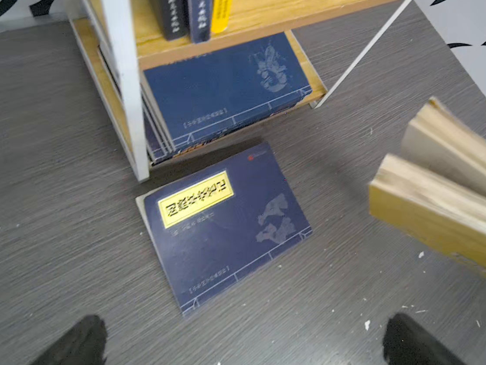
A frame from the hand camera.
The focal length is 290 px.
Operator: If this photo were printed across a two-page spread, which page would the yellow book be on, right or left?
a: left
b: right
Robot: b
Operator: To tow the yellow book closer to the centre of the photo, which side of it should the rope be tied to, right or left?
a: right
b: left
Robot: b
